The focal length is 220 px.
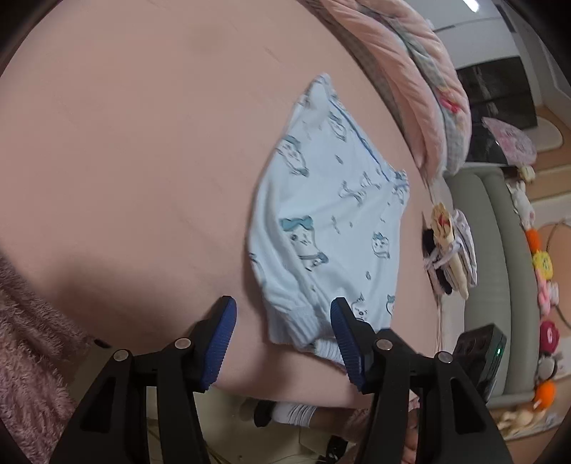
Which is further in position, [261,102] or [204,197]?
[261,102]

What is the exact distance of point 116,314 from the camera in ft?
0.292

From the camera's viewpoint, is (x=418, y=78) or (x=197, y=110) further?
(x=418, y=78)

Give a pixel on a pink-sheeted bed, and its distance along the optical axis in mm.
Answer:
(143,160), 111 mm

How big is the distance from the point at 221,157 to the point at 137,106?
0.079 meters

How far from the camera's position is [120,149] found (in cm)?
10.0

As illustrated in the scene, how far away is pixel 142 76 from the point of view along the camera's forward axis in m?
0.109

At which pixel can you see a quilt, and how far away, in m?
[409,71], 0.506 m

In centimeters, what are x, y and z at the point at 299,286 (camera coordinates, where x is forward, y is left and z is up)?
(15.4, -1.0, -3.3)

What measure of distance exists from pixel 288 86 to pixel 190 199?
0.674ft

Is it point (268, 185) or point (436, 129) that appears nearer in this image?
point (268, 185)

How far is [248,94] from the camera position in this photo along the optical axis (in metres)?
0.181

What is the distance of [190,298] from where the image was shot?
0.120 m

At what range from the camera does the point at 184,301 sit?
11.7cm

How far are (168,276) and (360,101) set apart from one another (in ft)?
1.732

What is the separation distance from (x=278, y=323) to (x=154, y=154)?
0.146m

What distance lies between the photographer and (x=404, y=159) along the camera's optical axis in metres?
0.576

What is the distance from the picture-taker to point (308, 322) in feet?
0.493

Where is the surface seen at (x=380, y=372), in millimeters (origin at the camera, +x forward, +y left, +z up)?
(63, -34, -48)
